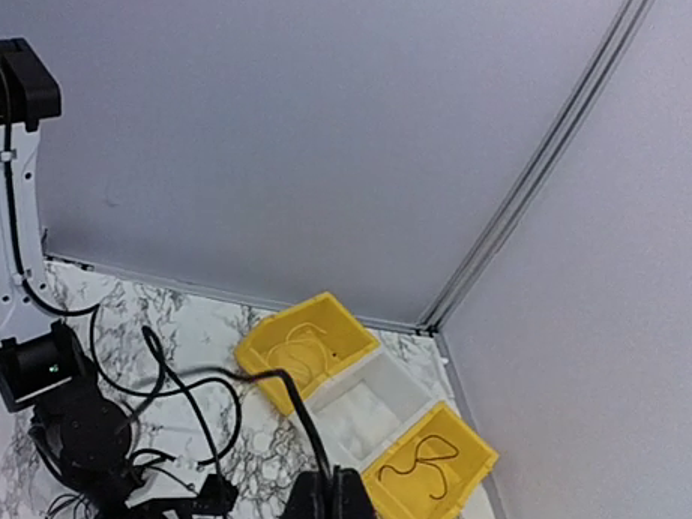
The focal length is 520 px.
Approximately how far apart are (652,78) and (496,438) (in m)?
0.602

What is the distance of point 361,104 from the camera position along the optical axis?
0.713 metres

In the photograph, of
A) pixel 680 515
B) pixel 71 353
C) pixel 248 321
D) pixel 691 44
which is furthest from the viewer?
pixel 248 321

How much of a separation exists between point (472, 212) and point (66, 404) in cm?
72.0

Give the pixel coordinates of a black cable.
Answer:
(419,456)

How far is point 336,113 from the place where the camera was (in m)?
0.716

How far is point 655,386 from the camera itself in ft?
1.786

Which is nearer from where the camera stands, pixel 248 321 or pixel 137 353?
pixel 137 353

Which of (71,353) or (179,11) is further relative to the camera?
(179,11)

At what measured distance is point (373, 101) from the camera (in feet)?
2.342

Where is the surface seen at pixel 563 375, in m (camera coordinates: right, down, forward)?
(0.313, 0.169, 0.691)

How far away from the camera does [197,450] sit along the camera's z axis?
1.941 ft

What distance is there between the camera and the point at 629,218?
640mm

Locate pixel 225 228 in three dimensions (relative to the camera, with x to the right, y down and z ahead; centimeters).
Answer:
(-19.0, -4.8, 80.5)

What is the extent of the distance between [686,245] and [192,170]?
68.0cm

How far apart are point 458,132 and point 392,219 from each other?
0.183 metres

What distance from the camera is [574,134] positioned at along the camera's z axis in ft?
2.536

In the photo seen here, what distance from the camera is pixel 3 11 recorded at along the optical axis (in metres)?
0.510
